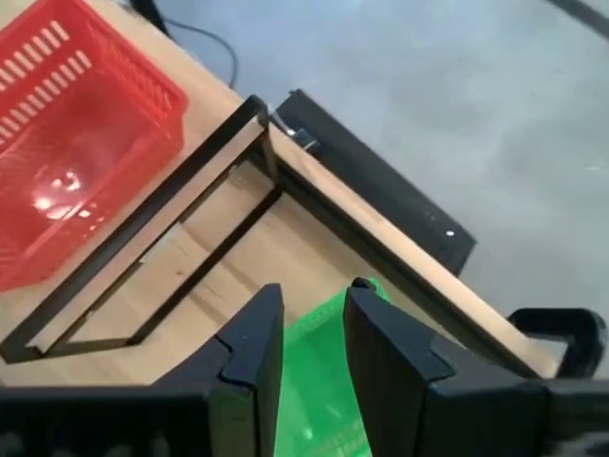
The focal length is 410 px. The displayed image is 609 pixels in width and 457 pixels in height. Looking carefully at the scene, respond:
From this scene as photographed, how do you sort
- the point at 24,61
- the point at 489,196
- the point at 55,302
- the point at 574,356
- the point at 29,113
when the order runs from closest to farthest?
the point at 55,302
the point at 24,61
the point at 29,113
the point at 574,356
the point at 489,196

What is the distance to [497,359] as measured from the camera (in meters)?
0.386

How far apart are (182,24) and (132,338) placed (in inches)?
53.89

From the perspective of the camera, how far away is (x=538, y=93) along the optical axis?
1.420 m

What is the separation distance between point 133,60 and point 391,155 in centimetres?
119.3

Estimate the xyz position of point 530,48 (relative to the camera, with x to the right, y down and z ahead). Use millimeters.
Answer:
(775, -617, 1459)

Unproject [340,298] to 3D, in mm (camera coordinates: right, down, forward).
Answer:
(30, 60, 355)

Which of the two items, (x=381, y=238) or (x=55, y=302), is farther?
(x=381, y=238)

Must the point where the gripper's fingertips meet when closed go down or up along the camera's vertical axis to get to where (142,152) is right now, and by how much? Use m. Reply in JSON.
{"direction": "up", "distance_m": 0.061}

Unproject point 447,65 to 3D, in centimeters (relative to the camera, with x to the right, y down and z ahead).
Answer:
(48.5, -55.7, 143.5)

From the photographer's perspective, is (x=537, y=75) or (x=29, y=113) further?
(x=537, y=75)

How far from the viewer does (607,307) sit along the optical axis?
125.8 centimetres

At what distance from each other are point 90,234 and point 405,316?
22.1 centimetres

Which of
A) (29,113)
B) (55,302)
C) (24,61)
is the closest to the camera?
(55,302)

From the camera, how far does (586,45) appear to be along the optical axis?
1.467 metres

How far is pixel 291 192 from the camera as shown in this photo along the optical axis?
0.413m

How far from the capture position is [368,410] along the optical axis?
0.087m

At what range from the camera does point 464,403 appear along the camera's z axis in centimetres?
5.3

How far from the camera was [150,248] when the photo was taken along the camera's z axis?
0.259 m

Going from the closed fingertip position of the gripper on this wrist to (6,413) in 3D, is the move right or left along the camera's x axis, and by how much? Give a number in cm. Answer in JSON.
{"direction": "left", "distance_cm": 2.8}

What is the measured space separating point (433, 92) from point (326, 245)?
1.179 m

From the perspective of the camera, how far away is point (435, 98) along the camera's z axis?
1.404m

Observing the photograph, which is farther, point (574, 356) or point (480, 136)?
point (480, 136)

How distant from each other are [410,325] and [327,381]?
12.82 inches

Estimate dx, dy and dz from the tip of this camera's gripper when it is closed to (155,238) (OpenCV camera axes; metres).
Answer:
(-0.098, -0.013, 0.147)

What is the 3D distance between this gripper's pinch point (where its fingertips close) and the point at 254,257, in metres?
0.301

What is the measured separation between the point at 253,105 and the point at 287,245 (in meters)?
0.190
